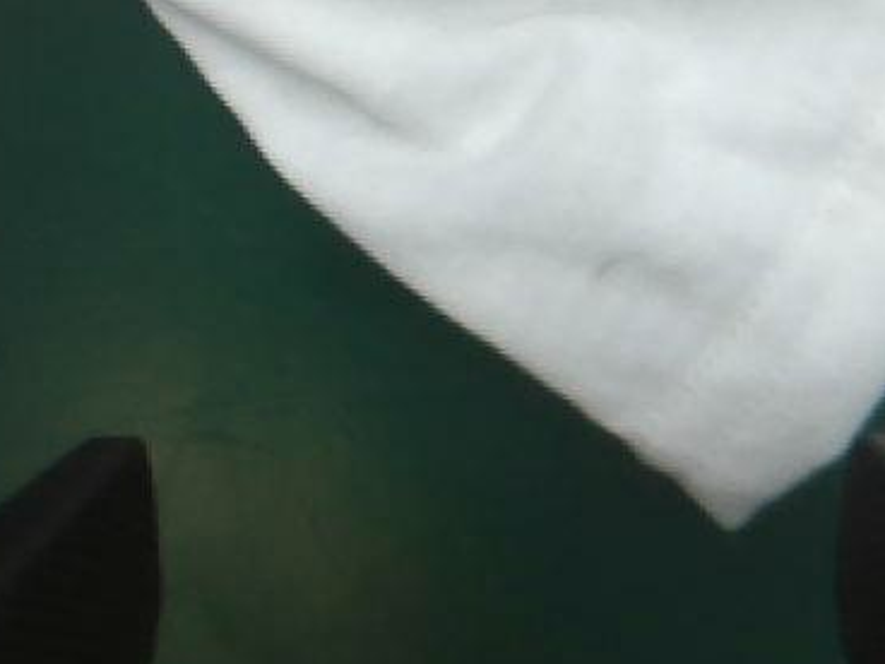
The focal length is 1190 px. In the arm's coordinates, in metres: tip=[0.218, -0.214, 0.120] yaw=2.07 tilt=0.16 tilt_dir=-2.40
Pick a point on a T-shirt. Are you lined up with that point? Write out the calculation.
T-shirt: at (701, 294)
Going straight down, the gripper lands at: (517, 389)
Error right in the image ≈ 0.023 m
Error up in the image ≈ 0.016 m
Image right, in the arm's axes = (cos(yaw), sin(yaw)) = (cos(2.07), sin(2.07)) = (-0.479, 0.878)
Image up, in the arm's axes = (-sin(yaw), cos(yaw)) = (-0.878, -0.479)
Move = error right * image right + error up * image up = 0.023 * (-0.479, 0.878) + 0.016 * (-0.878, -0.479) = (-0.025, 0.013) m
New position = tip + move = (0.218, -0.214) + (-0.025, 0.013) = (0.193, -0.201) m
Length of the move = sqrt((-0.025)^2 + 0.013^2) = 0.028 m
Lined up (within 0.02 m)? 0.028 >= 0.02, so no
